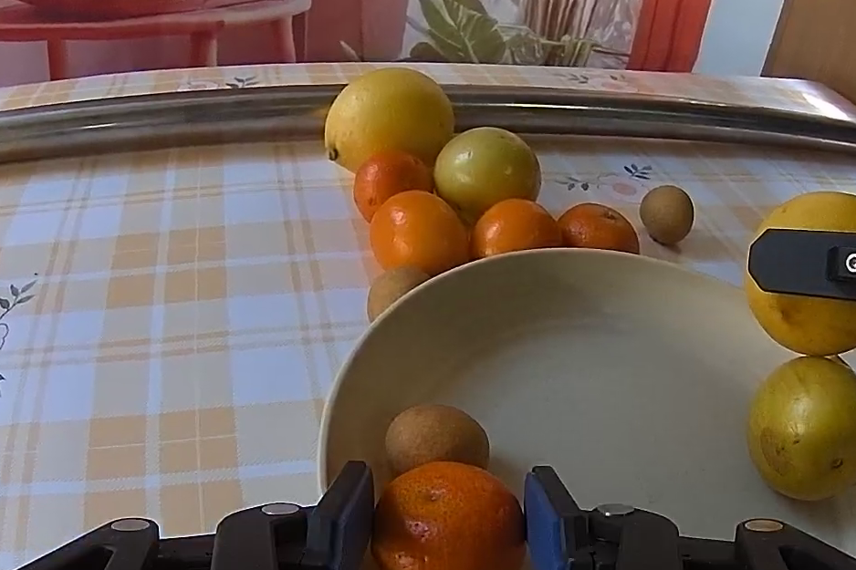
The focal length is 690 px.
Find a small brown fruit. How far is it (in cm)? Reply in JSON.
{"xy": [667, 215], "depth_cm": 30.9}
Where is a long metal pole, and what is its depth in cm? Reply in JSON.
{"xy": [138, 129], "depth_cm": 31.9}
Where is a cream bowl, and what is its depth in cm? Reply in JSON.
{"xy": [602, 339], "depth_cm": 25.0}
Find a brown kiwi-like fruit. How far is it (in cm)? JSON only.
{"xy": [437, 438], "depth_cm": 18.1}
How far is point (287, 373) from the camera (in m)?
0.228
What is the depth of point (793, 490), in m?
0.195
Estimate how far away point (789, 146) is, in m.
0.435
